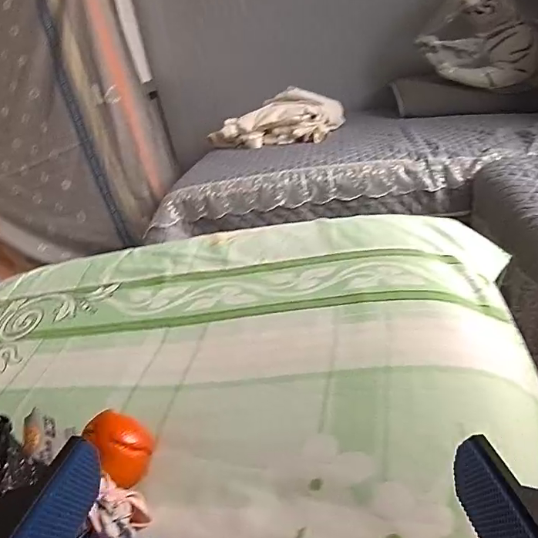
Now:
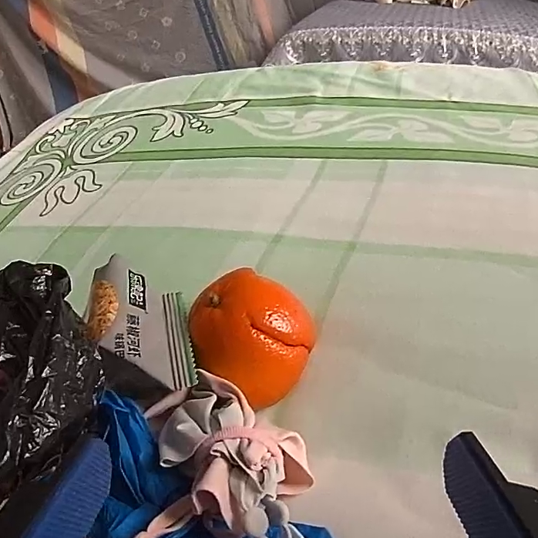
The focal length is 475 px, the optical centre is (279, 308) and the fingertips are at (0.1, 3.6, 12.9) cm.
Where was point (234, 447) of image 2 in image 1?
[100, 497]
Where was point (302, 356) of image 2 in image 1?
[144, 455]
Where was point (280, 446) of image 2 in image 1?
[128, 499]
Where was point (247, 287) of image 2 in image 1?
[110, 420]
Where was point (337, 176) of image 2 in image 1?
[175, 340]
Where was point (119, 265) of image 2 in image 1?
[38, 413]
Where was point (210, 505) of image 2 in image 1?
[91, 527]
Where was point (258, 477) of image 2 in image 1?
[112, 510]
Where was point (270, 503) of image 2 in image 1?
[121, 523]
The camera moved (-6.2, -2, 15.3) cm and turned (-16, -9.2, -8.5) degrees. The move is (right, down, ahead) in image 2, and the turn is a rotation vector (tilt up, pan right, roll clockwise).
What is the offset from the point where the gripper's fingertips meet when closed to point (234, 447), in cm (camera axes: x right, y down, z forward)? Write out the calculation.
Same point in image 1: (100, 497)
Lens distortion: too large to triangulate
Depth ≈ 14.4 cm
Right of the camera ≈ -1.4 cm
Down from the camera ≈ 4.4 cm
From the fingertips = (right, down, depth) - fingertips = (-1.4, 4.4, 14.4) - (0.1, 3.6, 12.9) = (-1.5, 0.8, 1.5) cm
Is that point where the fingertips would close? maybe
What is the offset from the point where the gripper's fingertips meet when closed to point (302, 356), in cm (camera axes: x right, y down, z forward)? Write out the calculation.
Same point in image 1: (144, 455)
Lens distortion: too large to triangulate
Depth ≈ 19.9 cm
Right of the camera = (x - centre x) × depth / focal length = (302 - 279) × 19.9 / 475 = 1.0 cm
Down from the camera = (y - centre y) × depth / focal length = (356 - 308) × 19.9 / 475 = 2.0 cm
From the fingertips = (right, down, depth) - fingertips = (1.0, 2.0, 19.9) - (0.1, 3.6, 12.9) = (0.9, -1.6, 7.0) cm
Is that point where the fingertips would close? no
